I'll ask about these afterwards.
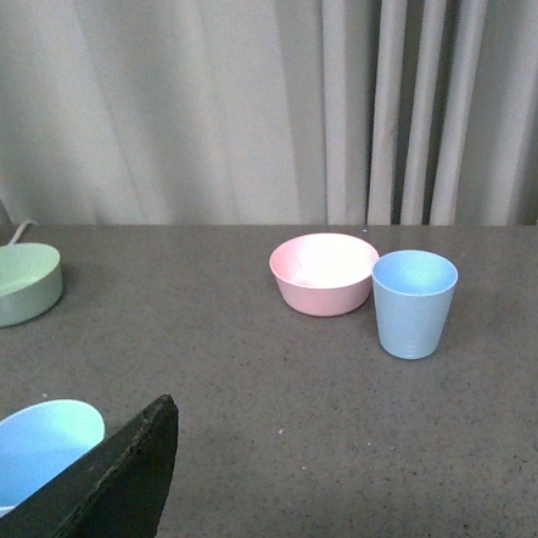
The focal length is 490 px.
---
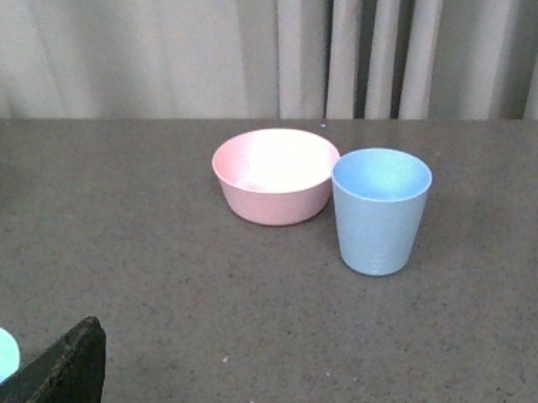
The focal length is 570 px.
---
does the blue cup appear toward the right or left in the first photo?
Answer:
right
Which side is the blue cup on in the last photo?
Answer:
right
